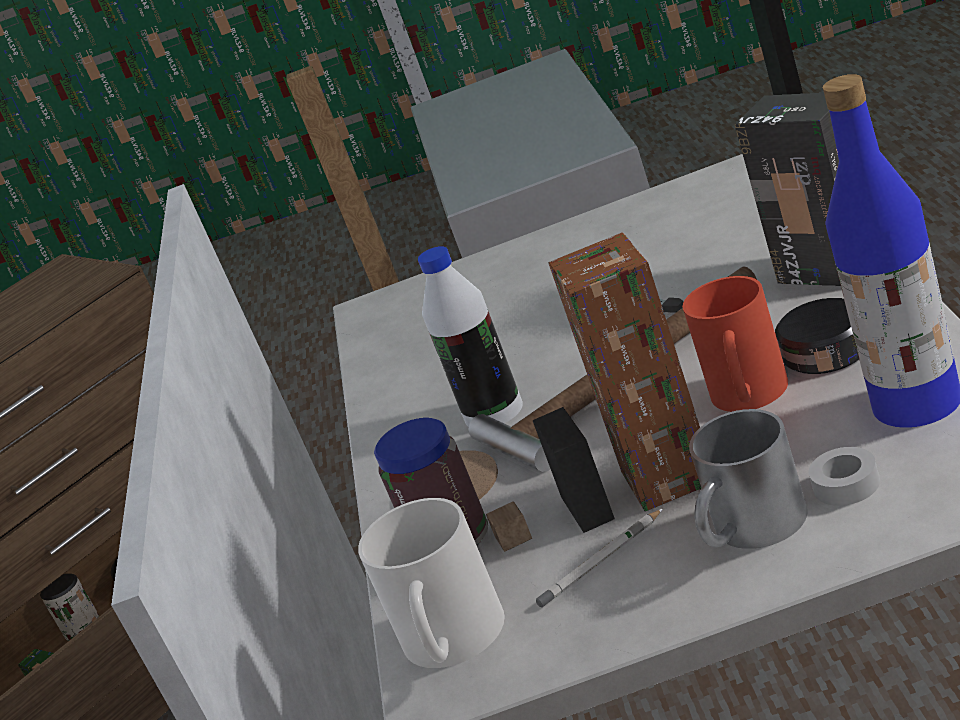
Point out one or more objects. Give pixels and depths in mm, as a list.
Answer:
- mug (749, 487): 1193 mm
- jar (428, 469): 1301 mm

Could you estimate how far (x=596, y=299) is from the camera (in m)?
1.221

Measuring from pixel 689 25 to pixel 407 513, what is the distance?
3629 millimetres

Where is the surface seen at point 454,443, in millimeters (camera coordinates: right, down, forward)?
(-22, 72, 1328)

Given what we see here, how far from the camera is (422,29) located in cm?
461.5

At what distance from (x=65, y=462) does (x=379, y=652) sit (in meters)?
1.669

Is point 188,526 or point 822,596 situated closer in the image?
point 822,596

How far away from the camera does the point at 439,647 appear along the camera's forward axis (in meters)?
1.199

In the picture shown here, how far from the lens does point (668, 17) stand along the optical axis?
15.148ft

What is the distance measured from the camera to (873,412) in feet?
4.338

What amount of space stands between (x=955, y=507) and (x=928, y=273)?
0.191 meters

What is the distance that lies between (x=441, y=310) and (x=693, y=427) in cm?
29.7

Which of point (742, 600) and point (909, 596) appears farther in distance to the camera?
point (909, 596)

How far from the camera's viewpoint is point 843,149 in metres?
1.200

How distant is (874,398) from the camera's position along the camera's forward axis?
1.303m

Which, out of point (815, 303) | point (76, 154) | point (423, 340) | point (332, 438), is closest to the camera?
point (815, 303)

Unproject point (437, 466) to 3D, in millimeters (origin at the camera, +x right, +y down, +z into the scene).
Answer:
(-36, 91, 1303)

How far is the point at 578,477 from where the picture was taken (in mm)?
1293
